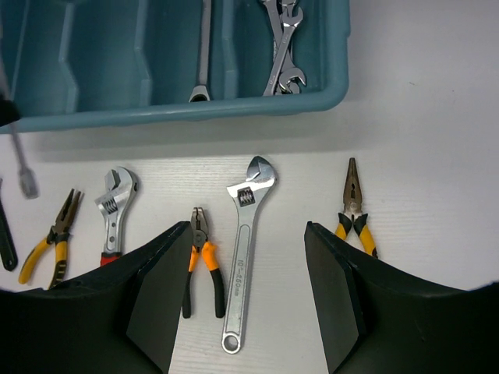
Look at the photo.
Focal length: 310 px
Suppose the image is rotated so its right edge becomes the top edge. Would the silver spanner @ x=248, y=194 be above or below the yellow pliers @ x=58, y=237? above
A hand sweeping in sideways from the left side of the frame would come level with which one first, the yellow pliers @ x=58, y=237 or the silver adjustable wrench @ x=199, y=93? the yellow pliers
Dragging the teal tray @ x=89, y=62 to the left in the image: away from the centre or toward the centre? away from the centre
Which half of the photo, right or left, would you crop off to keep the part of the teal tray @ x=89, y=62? right
